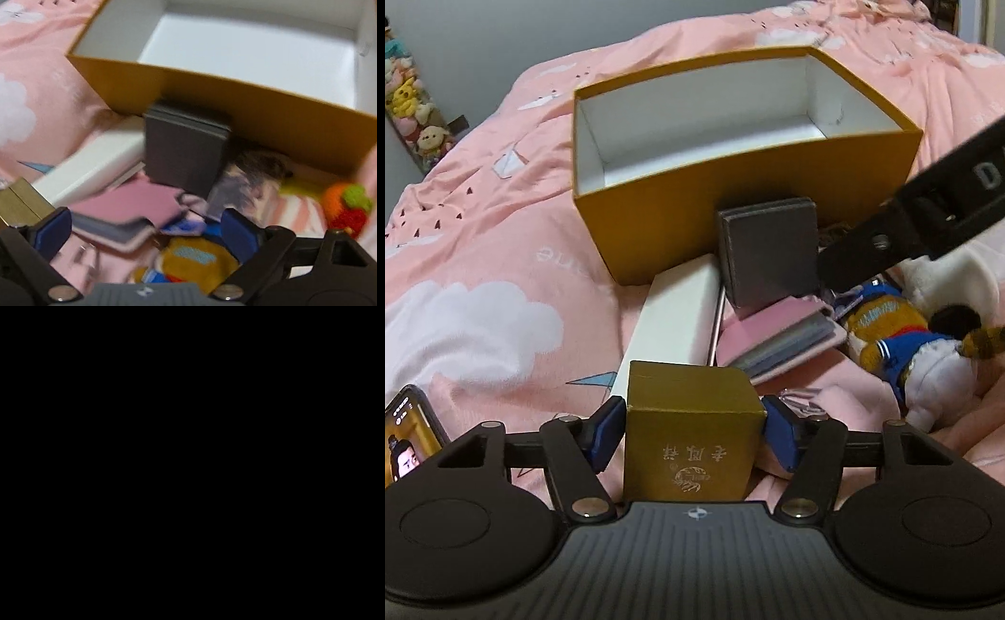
Which is the far one, the pink wallet near (129,211) or the spot at (37,130)? spot at (37,130)
Between the pink wallet near (129,211) and the spot at (213,182), how far is it in cm? Leave out the unit. 8.1
How do the spot at (213,182) and the spot at (190,65) compare, which is closer to the camera? spot at (213,182)
I wonder if the spot at (277,152) is further away from the camera than the spot at (274,81). Answer yes or no. no
What depth does the camera see the spot at (303,121) at in cm? Leave out the unit. 21.2
